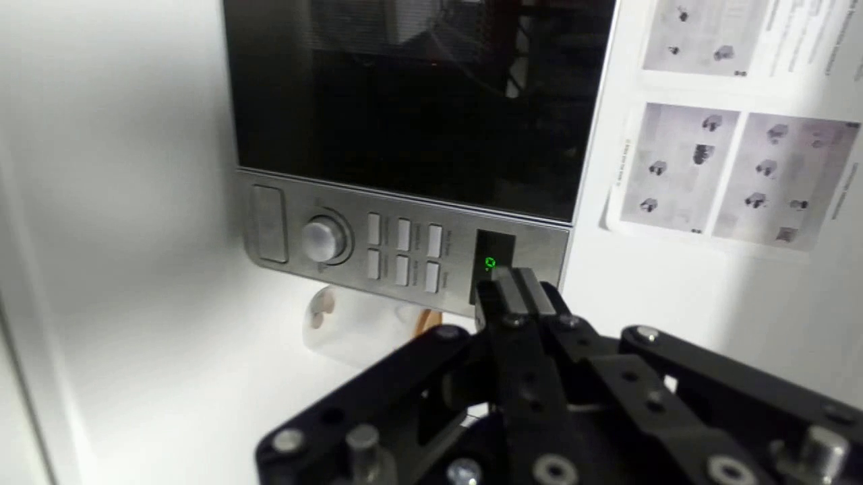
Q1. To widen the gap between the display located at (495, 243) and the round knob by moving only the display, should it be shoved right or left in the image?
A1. right

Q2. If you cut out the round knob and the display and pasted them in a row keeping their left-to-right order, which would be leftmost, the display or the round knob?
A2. the round knob

